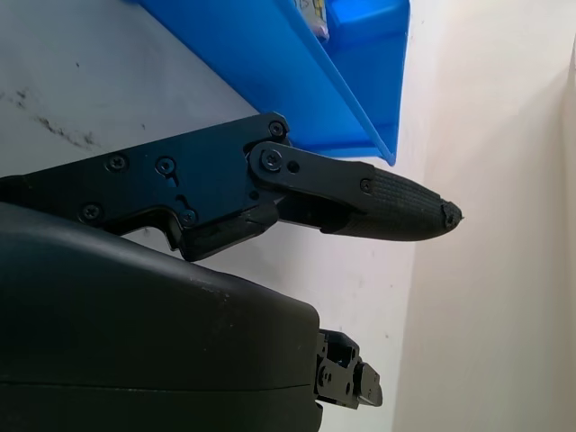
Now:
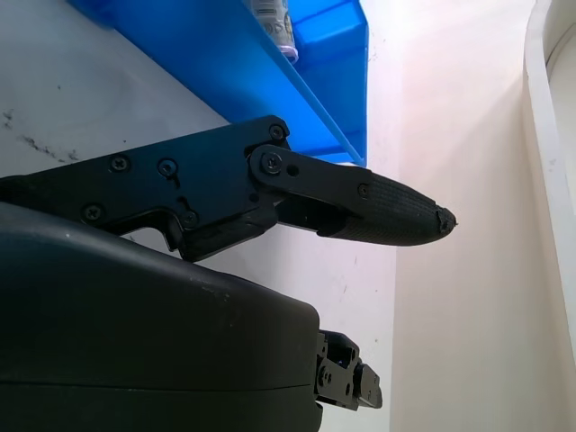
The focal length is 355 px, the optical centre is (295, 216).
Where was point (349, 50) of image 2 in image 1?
[387, 33]
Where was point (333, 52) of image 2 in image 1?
[369, 34]
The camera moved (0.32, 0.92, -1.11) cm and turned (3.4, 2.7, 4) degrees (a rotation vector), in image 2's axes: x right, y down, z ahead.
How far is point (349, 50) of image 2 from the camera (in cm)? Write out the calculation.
In image 1: (387, 33)
Lens distortion: small
With the camera's turn undone = (387, 33) rotated by (-3.4, -2.7, -4) degrees = (355, 55)
Disparity in x = 355 − 349 = 6 px, too small to triangulate
Depth by eye ≈ 30.8 cm
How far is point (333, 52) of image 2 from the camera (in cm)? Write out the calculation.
In image 1: (369, 34)
Lens distortion: small
With the camera's turn undone = (369, 34) rotated by (-3.4, -2.7, -4) degrees = (338, 57)
Disparity in x = 338 − 333 = 5 px, too small to triangulate
Depth by eye ≈ 31.6 cm
